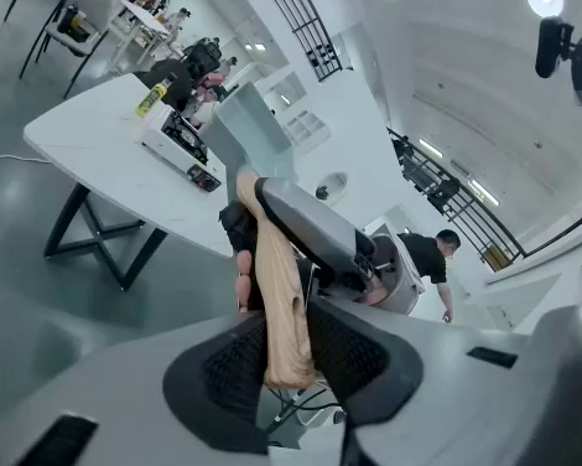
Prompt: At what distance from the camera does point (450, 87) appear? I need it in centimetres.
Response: Close to 310.1 centimetres.

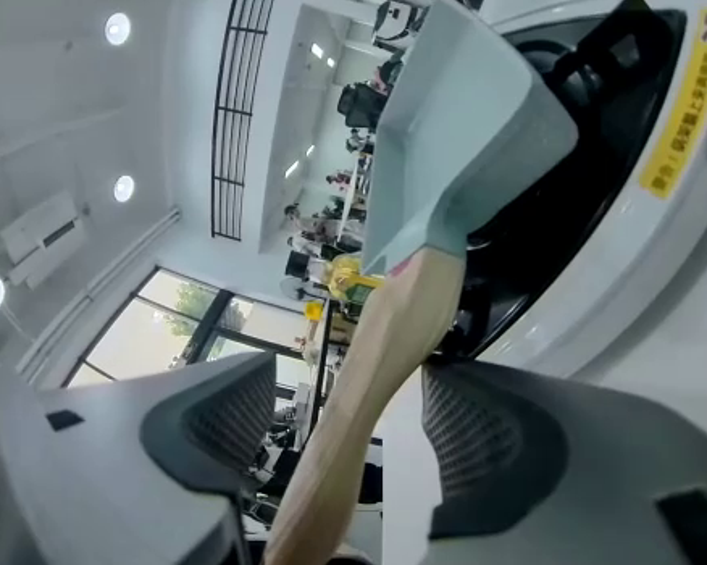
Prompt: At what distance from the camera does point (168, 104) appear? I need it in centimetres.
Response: Close to 325.4 centimetres.

